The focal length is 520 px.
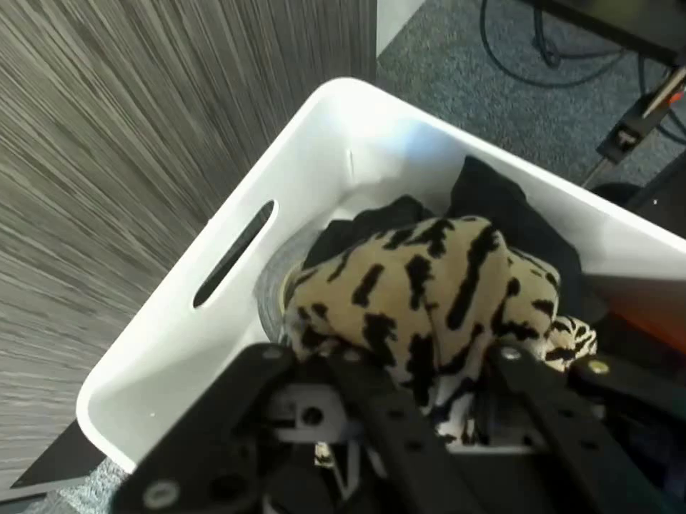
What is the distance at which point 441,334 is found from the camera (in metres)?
0.130

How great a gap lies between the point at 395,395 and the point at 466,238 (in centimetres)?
6.0

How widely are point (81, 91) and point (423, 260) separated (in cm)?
43.9

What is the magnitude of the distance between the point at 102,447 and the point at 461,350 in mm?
259

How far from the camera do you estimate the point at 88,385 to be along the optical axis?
1.091 ft

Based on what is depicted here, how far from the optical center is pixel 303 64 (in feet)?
2.361

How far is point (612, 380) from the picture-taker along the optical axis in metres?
0.117

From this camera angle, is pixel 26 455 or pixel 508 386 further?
pixel 26 455

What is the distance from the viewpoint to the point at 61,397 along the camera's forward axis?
819mm

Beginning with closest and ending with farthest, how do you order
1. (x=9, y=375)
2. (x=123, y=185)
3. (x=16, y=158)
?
1. (x=16, y=158)
2. (x=123, y=185)
3. (x=9, y=375)

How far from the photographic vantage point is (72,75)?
0.446m

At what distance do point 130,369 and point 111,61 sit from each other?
0.930ft

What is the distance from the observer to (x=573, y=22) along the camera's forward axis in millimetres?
401

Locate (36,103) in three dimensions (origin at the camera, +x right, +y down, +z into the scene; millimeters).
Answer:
(-258, -129, 436)

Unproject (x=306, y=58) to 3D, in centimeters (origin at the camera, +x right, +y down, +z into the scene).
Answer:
(-5.0, -27.0, 71.5)

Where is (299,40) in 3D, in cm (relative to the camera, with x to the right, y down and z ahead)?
(-5.6, -28.0, 67.8)

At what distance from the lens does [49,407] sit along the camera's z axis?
2.660ft

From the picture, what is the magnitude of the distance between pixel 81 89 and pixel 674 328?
1.685 ft

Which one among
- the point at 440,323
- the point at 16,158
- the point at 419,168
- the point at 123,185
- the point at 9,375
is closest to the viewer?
the point at 440,323

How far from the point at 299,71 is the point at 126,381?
50.4 centimetres

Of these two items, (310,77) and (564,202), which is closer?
(564,202)

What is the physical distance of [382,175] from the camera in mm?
448
